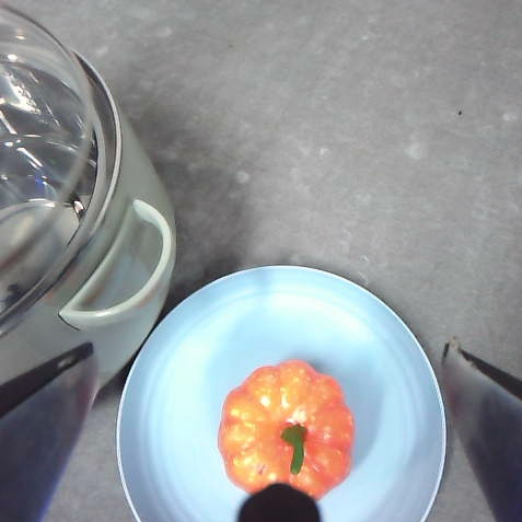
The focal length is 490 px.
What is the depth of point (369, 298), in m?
0.334
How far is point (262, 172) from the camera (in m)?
0.415
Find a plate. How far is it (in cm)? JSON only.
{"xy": [187, 373], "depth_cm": 34.1}
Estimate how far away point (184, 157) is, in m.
0.427
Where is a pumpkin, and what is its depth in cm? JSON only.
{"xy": [287, 430], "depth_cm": 26.7}
